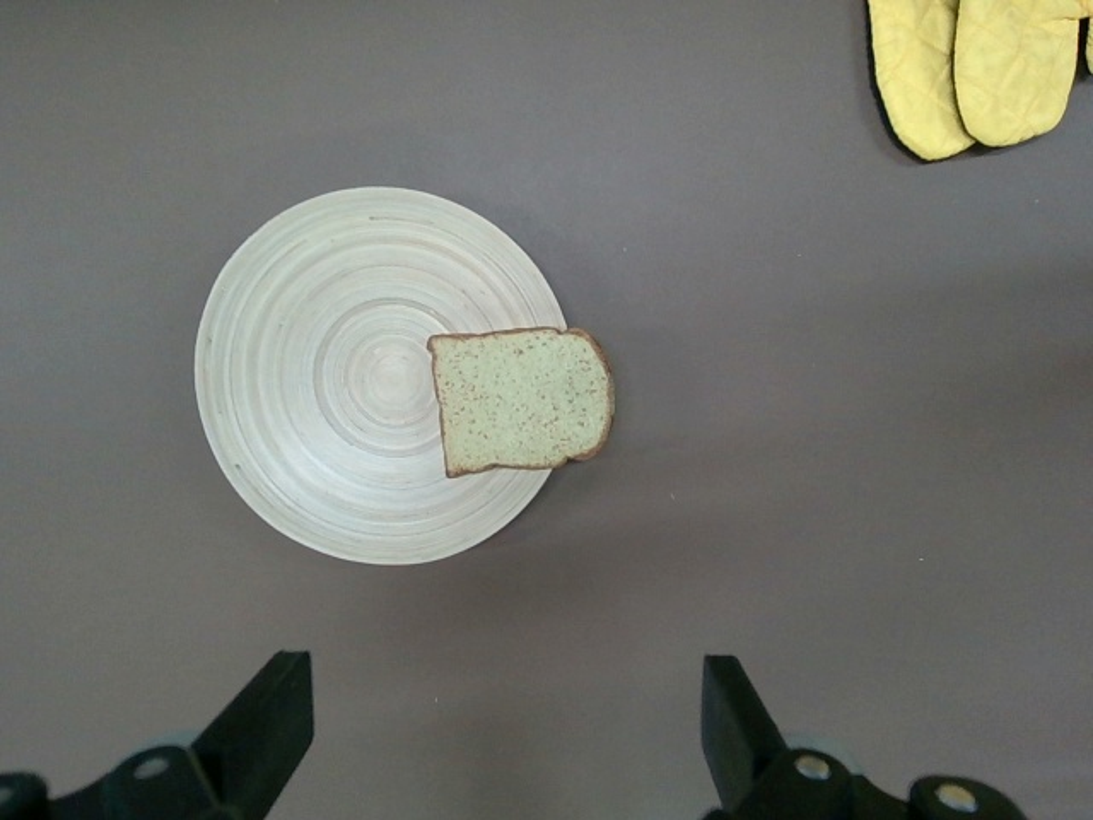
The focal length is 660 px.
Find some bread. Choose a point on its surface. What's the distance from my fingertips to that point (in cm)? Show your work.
Where the fingertips would meet: at (510, 667), depth ≈ 16.4 cm
Bread: at (525, 397), depth ≈ 51.5 cm
Ahead = object depth - fingertip depth = 51.5 - 16.4 = 35.1 cm
Right of the fingertips ≈ -1.0 cm
Down from the fingertips ≈ -7.8 cm
Total distance = √(ahead² + right² + down²) = √(35.1² + (-1.0)² + (-7.8)²) = 36.0 cm
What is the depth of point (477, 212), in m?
0.54
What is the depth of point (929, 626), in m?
0.61
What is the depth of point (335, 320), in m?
0.54
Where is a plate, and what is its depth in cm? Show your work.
Pixel: (316, 402)
Edge pixels: (356, 559), (395, 189)
Size in the image = √((395 - 356)² + (559 - 189)²) = 372 px
Actual size ≈ 29.8 cm
Depth = focal length · actual size / size in the image = 660 · 29.8 / 372 = 52.9 cm
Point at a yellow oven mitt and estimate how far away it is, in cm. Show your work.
Pixel: (912, 29)
Edge pixels: (879, 82), (952, 74)
Size in the image = √((952 - 879)² + (82 - 74)²) = 73 px
Actual size ≈ 5.6 cm
Depth = focal length · actual size / size in the image = 660 · 5.6 / 73 = 50.6 cm
